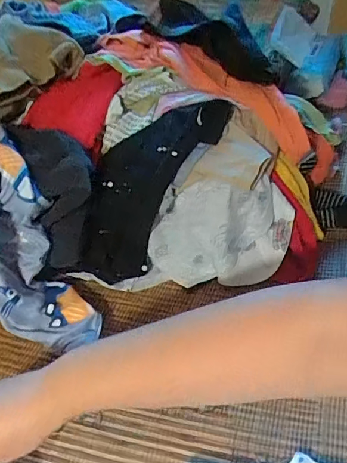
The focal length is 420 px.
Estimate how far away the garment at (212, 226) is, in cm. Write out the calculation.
Opposite edges: (151, 232), (290, 232)
Actual size ≈ 17.0 cm
Apparent size = 290 - 151 = 139 px
Depth = focal length * actual size / apparent size = 420 * 17.0 / 139 = 51.4 cm
